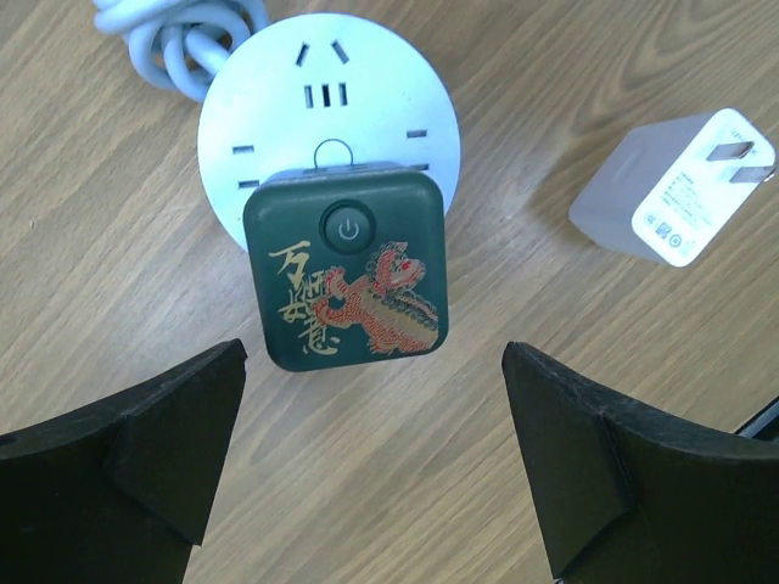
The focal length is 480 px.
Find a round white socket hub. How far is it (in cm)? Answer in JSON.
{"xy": [323, 90], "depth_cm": 16.8}
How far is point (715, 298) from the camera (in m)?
0.242
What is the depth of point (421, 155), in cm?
17.9
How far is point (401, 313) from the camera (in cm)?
14.1
